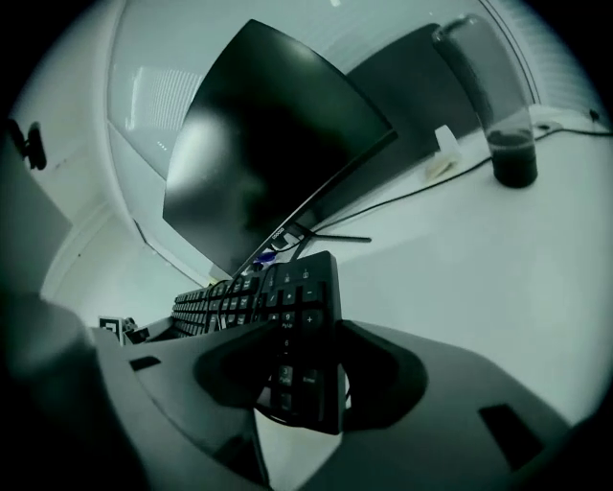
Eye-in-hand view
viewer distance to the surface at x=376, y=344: 63 mm.
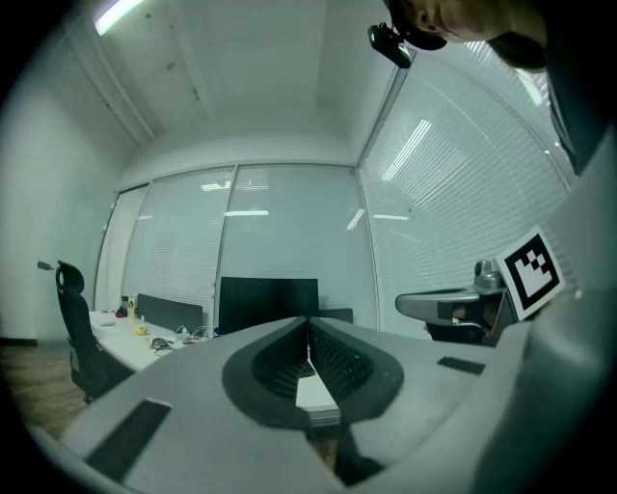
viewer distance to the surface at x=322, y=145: 1557 mm.
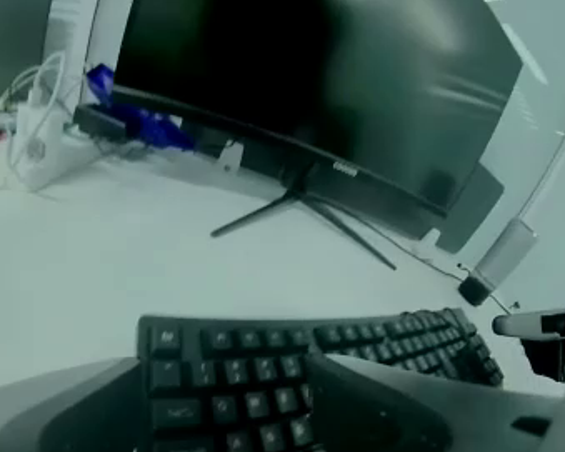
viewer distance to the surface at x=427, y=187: 431 mm.
